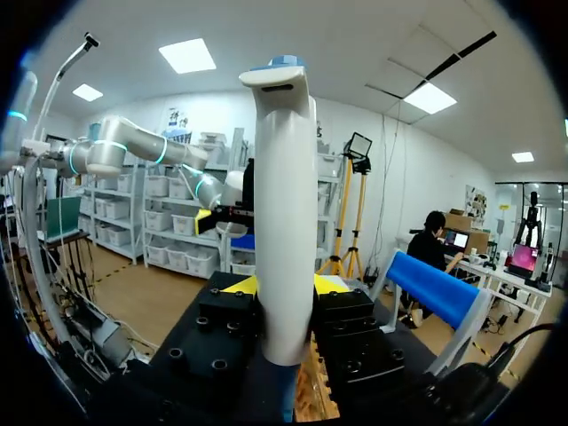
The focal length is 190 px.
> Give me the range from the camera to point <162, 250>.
It's about 1.835 m away.
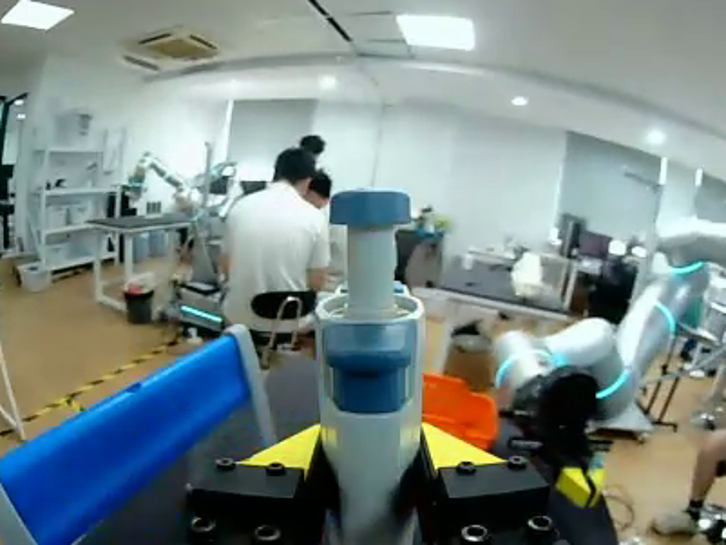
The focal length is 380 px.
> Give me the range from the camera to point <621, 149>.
It's about 4.493 m away.
